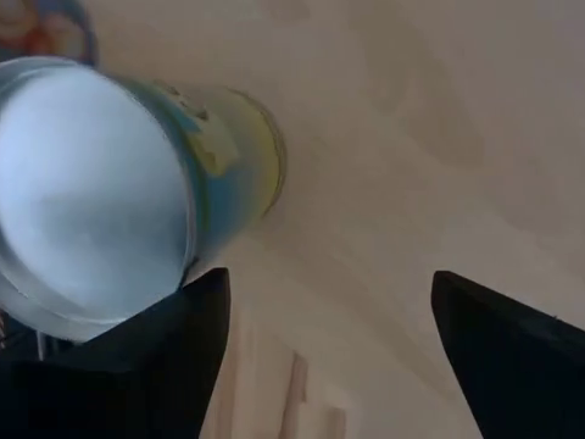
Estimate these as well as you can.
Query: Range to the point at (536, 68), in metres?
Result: ~0.152m
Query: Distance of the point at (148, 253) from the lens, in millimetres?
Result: ~98mm
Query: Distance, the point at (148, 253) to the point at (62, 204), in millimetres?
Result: ~24mm
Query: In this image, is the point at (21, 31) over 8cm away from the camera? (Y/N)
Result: Y
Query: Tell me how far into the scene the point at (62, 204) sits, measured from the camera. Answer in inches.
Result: ~3.8in
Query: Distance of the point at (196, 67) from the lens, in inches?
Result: ~6.8in
